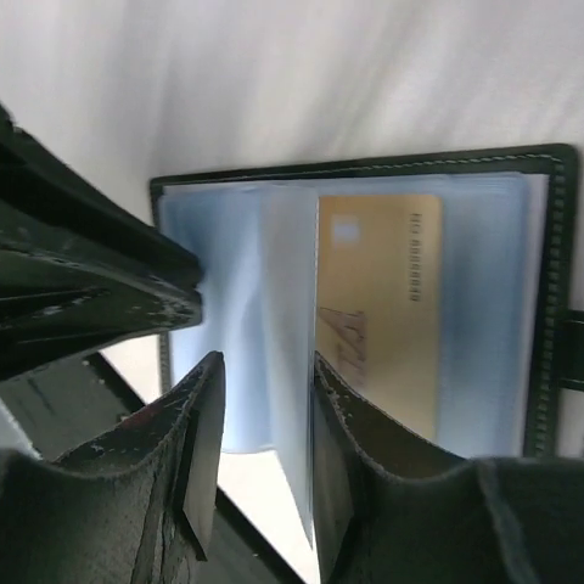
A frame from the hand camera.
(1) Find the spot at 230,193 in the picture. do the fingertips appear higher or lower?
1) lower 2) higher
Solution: 1)
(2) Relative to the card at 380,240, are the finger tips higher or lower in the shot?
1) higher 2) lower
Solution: 2)
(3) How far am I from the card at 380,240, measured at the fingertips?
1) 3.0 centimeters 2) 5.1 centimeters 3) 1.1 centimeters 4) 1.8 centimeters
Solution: 2)
